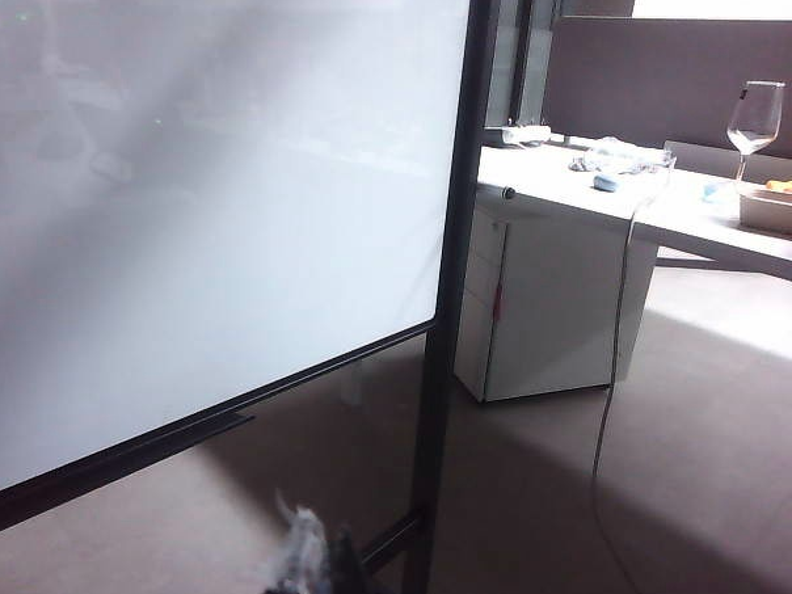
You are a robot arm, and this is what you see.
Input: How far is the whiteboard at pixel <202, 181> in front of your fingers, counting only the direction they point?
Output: That'd be 400 mm.
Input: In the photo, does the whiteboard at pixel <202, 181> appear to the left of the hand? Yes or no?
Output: Yes.
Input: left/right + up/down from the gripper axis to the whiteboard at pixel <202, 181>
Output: You'd move 139 mm left and 61 mm down.
